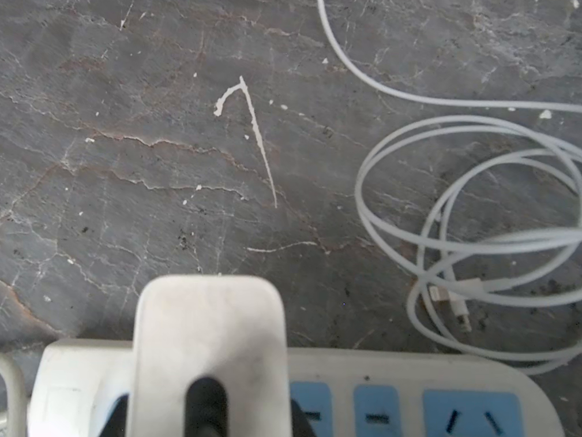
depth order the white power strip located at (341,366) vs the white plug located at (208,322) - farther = the white power strip
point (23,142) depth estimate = 17.7 centimetres
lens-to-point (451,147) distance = 21.2 centimetres
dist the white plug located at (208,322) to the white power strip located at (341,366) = 8.6 centimetres
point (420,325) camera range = 18.4 centimetres
